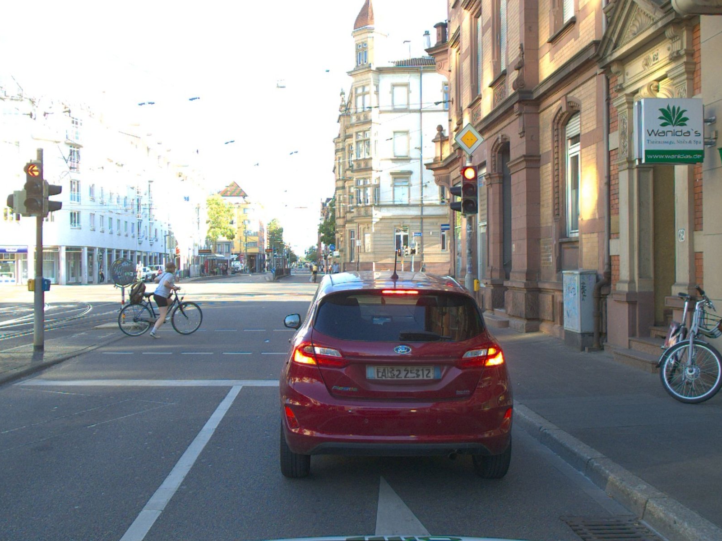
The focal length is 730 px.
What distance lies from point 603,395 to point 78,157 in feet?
224

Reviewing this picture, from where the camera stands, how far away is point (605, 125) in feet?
39.0

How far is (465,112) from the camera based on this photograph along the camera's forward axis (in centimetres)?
2112

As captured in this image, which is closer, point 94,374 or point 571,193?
point 94,374

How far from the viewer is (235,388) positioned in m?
9.11

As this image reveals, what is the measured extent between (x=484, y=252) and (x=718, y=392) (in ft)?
42.4

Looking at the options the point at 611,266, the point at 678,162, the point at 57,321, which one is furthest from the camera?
the point at 57,321

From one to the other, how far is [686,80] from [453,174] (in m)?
15.3

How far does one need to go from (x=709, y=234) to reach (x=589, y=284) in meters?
3.45

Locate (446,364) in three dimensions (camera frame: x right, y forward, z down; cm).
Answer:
(57, 482, 60)

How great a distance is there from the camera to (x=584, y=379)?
30.2 ft

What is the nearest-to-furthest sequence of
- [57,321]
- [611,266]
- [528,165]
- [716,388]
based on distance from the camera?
1. [716,388]
2. [611,266]
3. [528,165]
4. [57,321]

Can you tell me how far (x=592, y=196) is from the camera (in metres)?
12.5

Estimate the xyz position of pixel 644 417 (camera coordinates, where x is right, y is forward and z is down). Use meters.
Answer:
(2.72, 6.99, 1.35)

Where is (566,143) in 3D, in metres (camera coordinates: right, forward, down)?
(4.04, 14.29, -2.38)

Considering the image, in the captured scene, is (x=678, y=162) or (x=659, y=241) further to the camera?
(x=659, y=241)

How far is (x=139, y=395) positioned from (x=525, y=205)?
950cm

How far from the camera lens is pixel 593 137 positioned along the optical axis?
12409 mm

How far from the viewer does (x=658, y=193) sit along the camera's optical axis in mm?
10838

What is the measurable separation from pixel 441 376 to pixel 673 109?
513 cm

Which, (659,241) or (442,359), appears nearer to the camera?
(442,359)

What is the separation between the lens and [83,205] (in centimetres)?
6922

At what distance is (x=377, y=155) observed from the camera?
2498 inches
